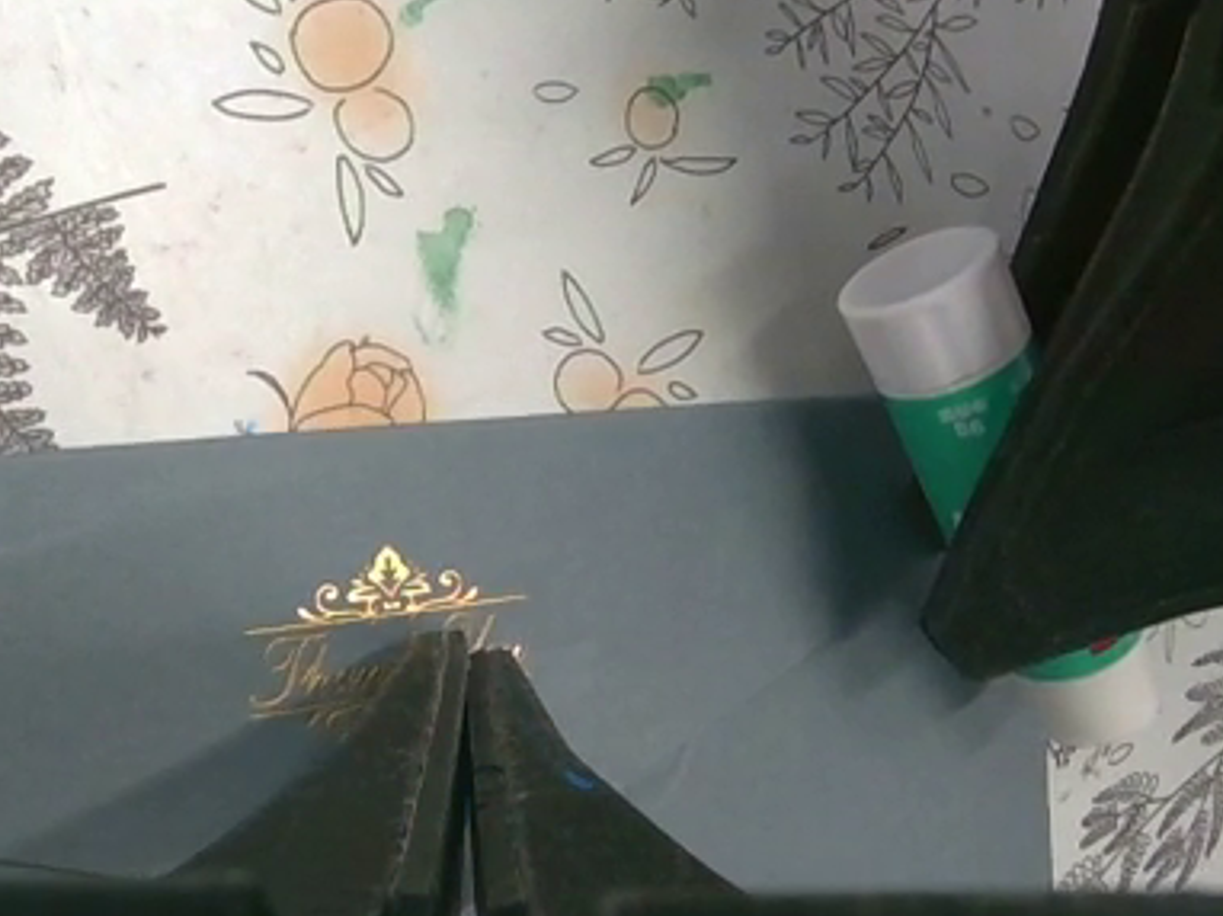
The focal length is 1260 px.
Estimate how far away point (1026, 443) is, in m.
0.144
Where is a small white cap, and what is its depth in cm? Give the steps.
Position in the image: (933, 315)
Edge pixels: (856, 344), (1014, 281)
Span in the image = √((1014 - 856)² + (344 - 281)²) = 170 px
True span ≈ 1.9 cm
Distance from the camera = focal length · true span / span in the image = 1260 · 1.9 / 170 = 14.1 cm
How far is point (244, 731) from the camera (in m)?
0.142
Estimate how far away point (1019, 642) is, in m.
0.157
